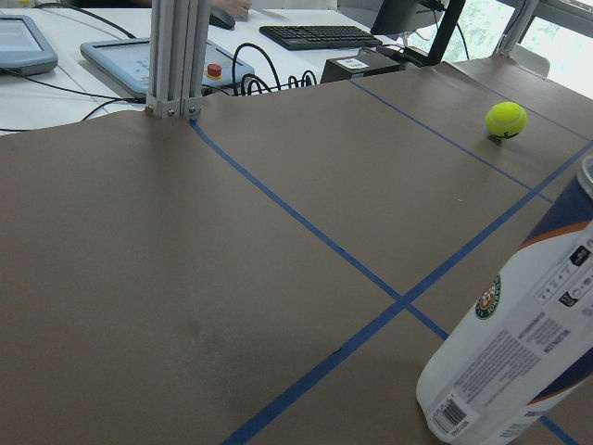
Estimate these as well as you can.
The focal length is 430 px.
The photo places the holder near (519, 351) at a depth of 9.5 inches.
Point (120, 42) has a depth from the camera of 34.9 inches.
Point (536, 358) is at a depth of 9.3 inches.
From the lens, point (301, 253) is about 17.0 inches away.
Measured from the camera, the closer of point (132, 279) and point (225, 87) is point (132, 279).
